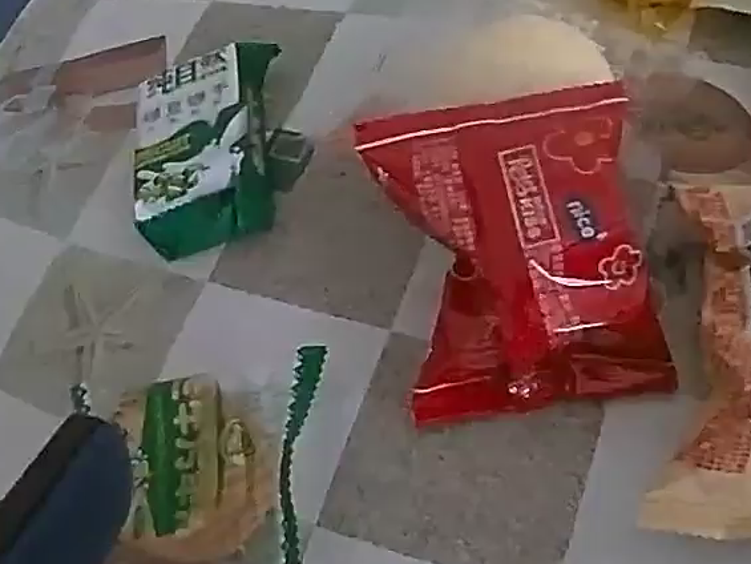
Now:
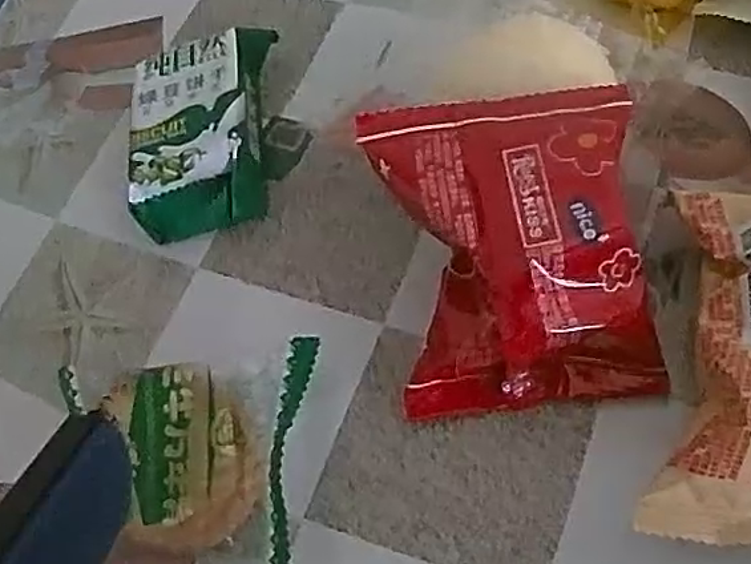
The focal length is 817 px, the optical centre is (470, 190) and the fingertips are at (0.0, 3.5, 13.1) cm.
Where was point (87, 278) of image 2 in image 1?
[97, 296]
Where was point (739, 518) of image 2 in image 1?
[748, 511]
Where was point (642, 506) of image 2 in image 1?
[648, 502]
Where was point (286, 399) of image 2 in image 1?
[295, 408]
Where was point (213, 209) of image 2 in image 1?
[219, 223]
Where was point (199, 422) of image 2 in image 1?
[208, 433]
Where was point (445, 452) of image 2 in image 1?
[454, 455]
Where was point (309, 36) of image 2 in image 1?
[309, 48]
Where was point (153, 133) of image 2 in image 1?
[157, 151]
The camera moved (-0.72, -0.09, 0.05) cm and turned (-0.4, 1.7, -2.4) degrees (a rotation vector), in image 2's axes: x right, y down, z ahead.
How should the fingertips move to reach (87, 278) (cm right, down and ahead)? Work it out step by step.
Same point in image 1: (97, 296)
Lens distortion: large, but it has little effect on this depth
With the camera's turn undone = (97, 296) rotated by (0.4, -1.7, 2.4) degrees = (64, 275)
Parallax in x = 64 − 87 = -23 px
Pixels from centre = 64 − 470 = -406 px
Depth = (focal length × move right − pixels from centre × move ahead) ÷ parallax = (817 × (-0.72) − (-406) × 0.05) ÷ (-23) = (-588.24 − (-20.3)) ÷ (-23) = -567.94 ÷ (-23) = 24.7 cm
Right of the camera ≈ -12.6 cm
Down from the camera ≈ 2.9 cm
From the fingertips = (right, down, depth) − fingertips = (-12.6, 2.9, 24.7) − (0.0, 3.5, 13.1) = (-12.6, -0.6, 11.6) cm
Between the fingers? no
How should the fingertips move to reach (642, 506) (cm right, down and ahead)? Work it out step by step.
Same point in image 1: (648, 502)
Lens distortion: large, but it has little effect on this depth
With the camera's turn undone = (648, 502) rotated by (0.4, -1.7, 2.4) degrees = (609, 500)
Parallax in x = 609 − 642 = -33 px
Pixels from centre = 609 − 470 = 139 px
Depth = (focal length × move right − pixels from centre × move ahead) ÷ parallax = (817 × (-0.72) − 139 × 0.05) ÷ (-33) = (-588.24 − 6.95) ÷ (-33) = -595.19 ÷ (-33) = 18.0 cm
Right of the camera ≈ 4.1 cm
Down from the camera ≈ 7.4 cm
From the fingertips = (right, down, depth) − fingertips = (4.1, 7.4, 18.0) − (0.0, 3.5, 13.1) = (4.1, 3.9, 4.9) cm
Between the fingers? no
